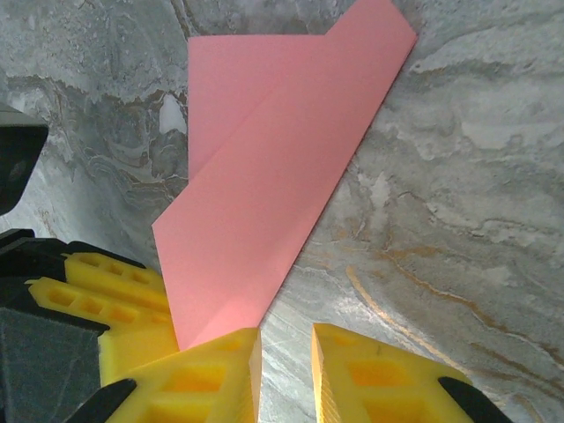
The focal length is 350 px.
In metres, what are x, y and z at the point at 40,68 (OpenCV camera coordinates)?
(-0.176, -0.104, 0.247)

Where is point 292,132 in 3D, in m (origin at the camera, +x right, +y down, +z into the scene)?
(0.003, -0.026, 0.112)

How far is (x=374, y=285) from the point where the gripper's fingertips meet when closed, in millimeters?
32

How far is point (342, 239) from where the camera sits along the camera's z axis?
110 millimetres

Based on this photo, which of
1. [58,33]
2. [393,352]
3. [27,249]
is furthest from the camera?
[58,33]

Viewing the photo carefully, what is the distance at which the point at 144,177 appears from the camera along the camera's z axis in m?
0.181

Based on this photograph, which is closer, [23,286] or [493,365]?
[493,365]

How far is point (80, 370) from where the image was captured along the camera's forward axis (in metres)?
0.124

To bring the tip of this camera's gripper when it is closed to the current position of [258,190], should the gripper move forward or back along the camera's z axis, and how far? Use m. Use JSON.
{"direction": "forward", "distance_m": 0.030}

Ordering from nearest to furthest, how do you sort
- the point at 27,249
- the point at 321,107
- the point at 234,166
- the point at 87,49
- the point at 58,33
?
the point at 321,107 → the point at 234,166 → the point at 27,249 → the point at 87,49 → the point at 58,33

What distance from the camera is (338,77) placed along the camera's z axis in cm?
10.0

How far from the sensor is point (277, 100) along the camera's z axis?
0.113 metres

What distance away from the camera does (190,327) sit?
0.148m

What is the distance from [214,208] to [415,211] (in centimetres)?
7.5

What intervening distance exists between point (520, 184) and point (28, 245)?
195 millimetres

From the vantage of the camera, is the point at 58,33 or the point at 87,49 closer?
the point at 87,49

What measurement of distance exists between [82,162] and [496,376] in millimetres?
249

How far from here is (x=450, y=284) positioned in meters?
0.091

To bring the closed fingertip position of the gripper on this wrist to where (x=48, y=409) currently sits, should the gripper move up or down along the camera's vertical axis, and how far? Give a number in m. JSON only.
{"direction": "down", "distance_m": 0.037}

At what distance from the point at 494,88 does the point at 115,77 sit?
0.180 m

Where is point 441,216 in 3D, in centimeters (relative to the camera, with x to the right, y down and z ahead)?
(4.1, 0.1, 8.9)

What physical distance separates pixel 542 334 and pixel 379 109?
6.8 centimetres

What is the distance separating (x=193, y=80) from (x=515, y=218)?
124 millimetres

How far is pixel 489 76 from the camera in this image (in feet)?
0.255

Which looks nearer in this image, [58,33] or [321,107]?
[321,107]

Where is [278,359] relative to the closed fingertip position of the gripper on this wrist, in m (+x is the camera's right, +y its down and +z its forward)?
(-0.003, 0.025, 0.046)

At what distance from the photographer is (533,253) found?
78mm
